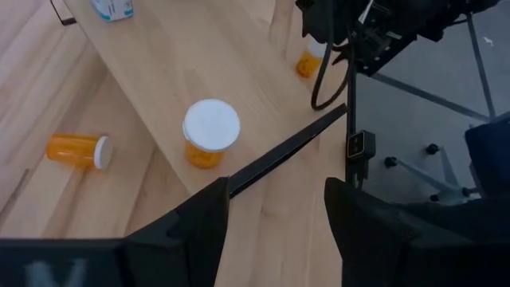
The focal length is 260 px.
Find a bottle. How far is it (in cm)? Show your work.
Position in the image: (84, 151)
Edge pixels: (78, 166), (80, 135)
Apparent size = sqrt((80 - 78)**2 + (166 - 135)**2) = 31 px
Actual size ~ 4.2 cm
Distance = focal length * actual size / apparent size = 260 * 4.2 / 31 = 35.2 cm
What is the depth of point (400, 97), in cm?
179.7
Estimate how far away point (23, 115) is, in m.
0.365
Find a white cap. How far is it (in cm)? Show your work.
Position in the image: (211, 124)
Edge pixels: (183, 125), (239, 125)
Apparent size = 239 - 183 = 56 px
Actual size ~ 4.4 cm
Distance = focal length * actual size / apparent size = 260 * 4.4 / 56 = 20.4 cm
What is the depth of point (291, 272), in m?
0.390
